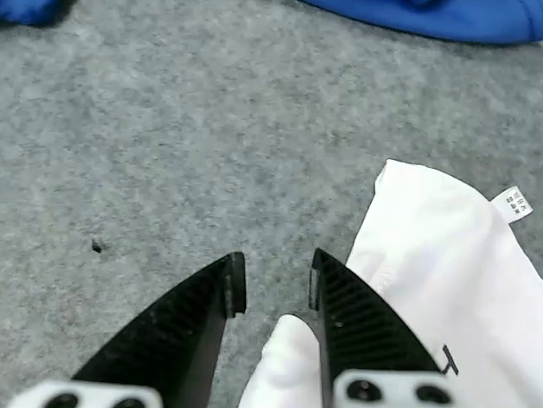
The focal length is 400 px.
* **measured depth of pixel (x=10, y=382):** 17 centimeters
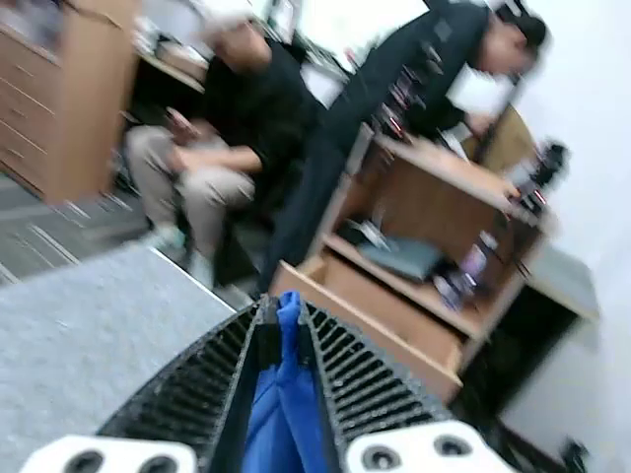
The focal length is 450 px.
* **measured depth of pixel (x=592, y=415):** 178 centimeters
